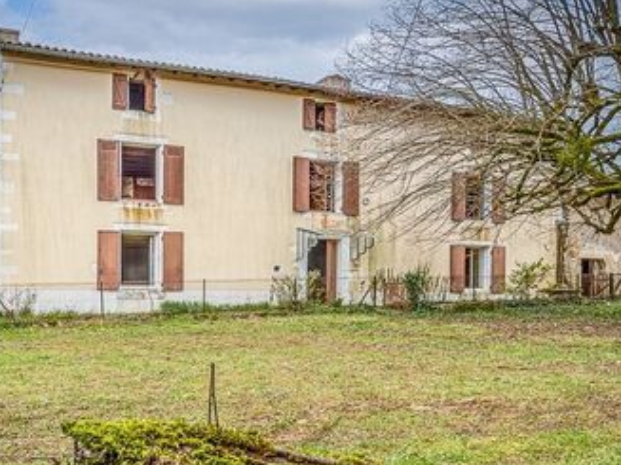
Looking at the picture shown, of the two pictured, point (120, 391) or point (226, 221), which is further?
point (226, 221)

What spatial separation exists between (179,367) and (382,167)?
318 inches

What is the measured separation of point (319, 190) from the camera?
21081mm

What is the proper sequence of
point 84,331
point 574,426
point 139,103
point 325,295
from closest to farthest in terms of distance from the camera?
point 574,426 < point 84,331 < point 139,103 < point 325,295

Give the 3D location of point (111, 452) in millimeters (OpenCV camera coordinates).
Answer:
(-424, 474, 1269)

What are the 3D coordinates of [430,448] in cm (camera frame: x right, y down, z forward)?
(76, 145, 440)

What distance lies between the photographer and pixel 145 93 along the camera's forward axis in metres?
18.3

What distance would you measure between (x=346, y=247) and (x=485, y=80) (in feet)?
29.1

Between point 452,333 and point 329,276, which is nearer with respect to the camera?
point 452,333

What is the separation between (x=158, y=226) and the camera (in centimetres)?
1817

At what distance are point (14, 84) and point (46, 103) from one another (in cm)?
97

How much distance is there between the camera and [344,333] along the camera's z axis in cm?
1303

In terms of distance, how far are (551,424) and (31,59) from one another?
1562 centimetres

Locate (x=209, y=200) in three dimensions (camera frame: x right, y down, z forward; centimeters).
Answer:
(-311, -100, 1929)

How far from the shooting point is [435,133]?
1471 cm

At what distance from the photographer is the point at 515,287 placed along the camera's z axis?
25.1 m

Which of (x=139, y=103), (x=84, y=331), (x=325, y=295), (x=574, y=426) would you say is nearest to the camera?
(x=574, y=426)

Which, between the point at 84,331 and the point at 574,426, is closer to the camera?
the point at 574,426

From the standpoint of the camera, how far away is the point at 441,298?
22.8 meters

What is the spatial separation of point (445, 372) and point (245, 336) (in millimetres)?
5026

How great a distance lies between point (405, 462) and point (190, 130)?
641 inches

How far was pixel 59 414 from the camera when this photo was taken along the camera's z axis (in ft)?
16.6

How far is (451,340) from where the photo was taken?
38.5 ft
